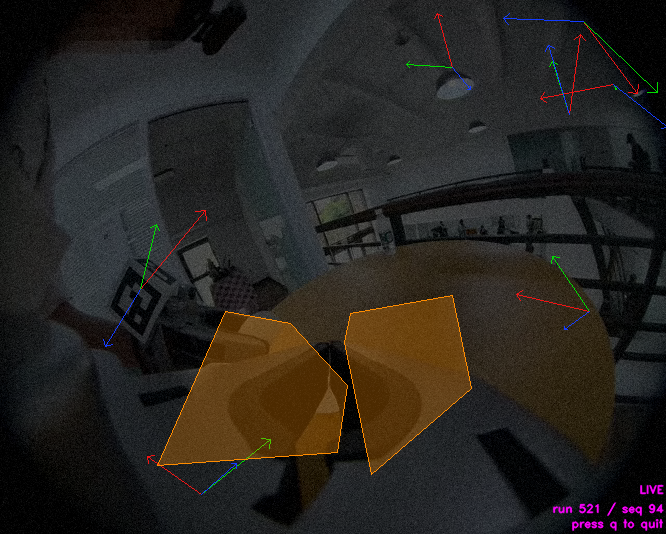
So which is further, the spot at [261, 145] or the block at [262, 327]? The spot at [261, 145]
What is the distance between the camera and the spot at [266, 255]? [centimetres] Approx. 349.1 cm
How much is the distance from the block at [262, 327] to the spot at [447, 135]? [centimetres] Approx. 710.0 cm
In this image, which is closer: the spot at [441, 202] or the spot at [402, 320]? The spot at [402, 320]
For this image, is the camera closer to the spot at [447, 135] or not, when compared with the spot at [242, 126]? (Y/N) N
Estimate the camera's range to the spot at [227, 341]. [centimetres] Approx. 13.2 cm
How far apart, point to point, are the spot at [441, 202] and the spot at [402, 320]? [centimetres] Approx. 57.6 cm
